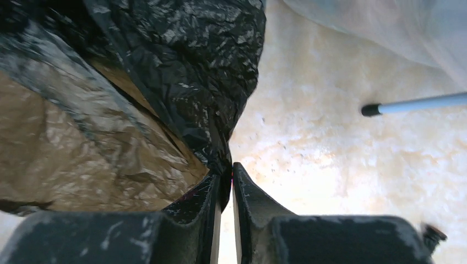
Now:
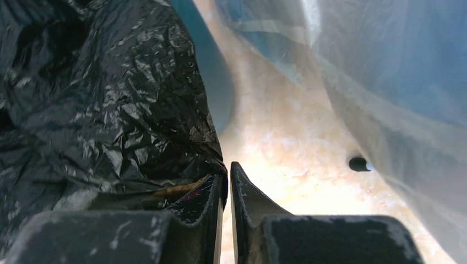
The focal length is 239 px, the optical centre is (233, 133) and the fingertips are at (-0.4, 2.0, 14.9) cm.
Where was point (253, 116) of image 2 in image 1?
[276, 64]
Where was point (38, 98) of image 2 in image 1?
out of view
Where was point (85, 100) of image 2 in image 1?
out of view
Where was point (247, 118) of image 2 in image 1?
[270, 65]
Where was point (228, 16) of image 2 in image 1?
out of view
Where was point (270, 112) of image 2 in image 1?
[292, 61]
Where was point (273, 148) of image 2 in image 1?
[293, 93]
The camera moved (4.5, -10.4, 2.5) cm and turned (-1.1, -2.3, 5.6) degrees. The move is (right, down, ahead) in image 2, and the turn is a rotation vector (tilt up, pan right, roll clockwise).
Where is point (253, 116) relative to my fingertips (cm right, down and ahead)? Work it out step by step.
Same point in image 1: (276, 64)
Lens distortion: small
With the camera's turn undone = (276, 64) rotated by (1.1, 2.3, -5.6) degrees = (279, 54)
Shift in y = 54 − 116 = -62 px
Pixels from centre = 54 − 133 = -79 px
Depth = (focal length × move down − pixels from centre × move ahead) / shift = (239 × (-10.4) − (-79) × 2.5) / (-62) = (-2485.6 − (-197.5)) / (-62) = -2288.1 / (-62) = 36.9 cm
Right of the camera = (x − centre x) × depth / focal length = (253 − 233) × 36.9 / 239 = 3.1 cm
Down from the camera = (y − centre y) × depth / focal length = (116 − 133) × 36.9 / 239 = -2.6 cm
Offset = (right, down, depth) − fingertips = (3.1, -2.6, 36.9) − (-0.4, 2.0, 14.9) = (3.5, -4.6, 22.0) cm
If I closed now, would that point be between the fingertips? no
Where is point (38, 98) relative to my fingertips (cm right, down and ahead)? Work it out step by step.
Same point in image 1: out of view, so can't triangulate
Depth ≈ 13.9 cm
Right of the camera ≈ -11.6 cm
Down from the camera ≈ -2.1 cm
Offset = (right, down, depth) − fingertips = (-11.6, -2.1, 13.9) − (-0.4, 2.0, 14.9) = (-11.2, -4.1, -1.0) cm
If I closed now, would that point be between the fingertips? no
